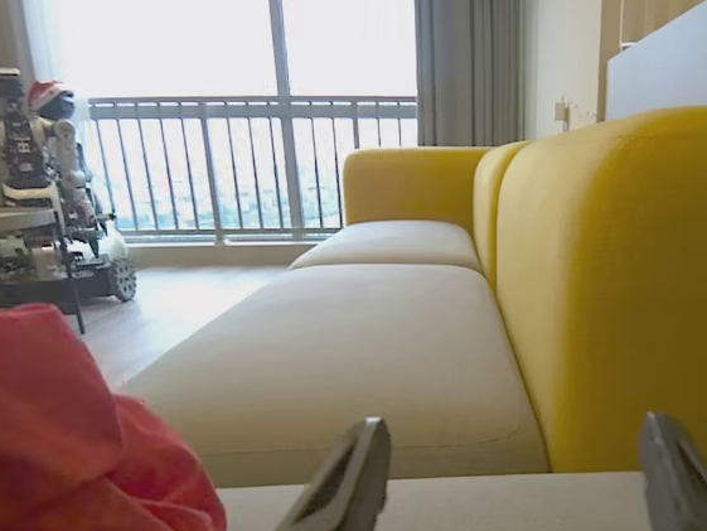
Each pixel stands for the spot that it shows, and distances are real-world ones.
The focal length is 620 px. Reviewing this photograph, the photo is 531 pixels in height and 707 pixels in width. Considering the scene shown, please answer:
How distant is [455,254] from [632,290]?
136.4cm

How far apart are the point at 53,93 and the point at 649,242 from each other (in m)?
3.623

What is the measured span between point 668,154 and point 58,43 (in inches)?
167.57

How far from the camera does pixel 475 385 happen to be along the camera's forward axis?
78.5 cm

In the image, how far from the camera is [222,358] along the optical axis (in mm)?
935

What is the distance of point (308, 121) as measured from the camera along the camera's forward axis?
419.9 centimetres

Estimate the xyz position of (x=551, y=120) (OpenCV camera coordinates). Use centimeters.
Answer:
(83.4, -62.2, 267.3)

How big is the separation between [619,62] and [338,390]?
1342 millimetres

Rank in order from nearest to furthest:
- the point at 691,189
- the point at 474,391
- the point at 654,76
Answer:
the point at 691,189
the point at 474,391
the point at 654,76

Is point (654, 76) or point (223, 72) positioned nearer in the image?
point (654, 76)

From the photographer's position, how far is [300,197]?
4.278 metres

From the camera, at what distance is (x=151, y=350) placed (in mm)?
2420

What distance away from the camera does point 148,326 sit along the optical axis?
9.116 feet

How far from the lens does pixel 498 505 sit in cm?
43.6

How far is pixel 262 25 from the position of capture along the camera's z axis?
4.177 m

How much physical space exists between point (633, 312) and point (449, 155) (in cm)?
241.8

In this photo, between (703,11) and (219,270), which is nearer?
(703,11)

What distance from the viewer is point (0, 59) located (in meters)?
4.126

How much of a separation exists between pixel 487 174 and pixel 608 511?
5.483 ft

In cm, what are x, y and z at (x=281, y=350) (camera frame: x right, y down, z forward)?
(-10.4, 12.6, 96.1)

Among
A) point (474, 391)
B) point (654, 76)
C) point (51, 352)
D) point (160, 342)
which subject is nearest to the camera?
point (51, 352)

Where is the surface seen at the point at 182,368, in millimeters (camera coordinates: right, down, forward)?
(-228, 143, 910)

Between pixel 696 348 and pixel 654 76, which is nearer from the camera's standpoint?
pixel 696 348
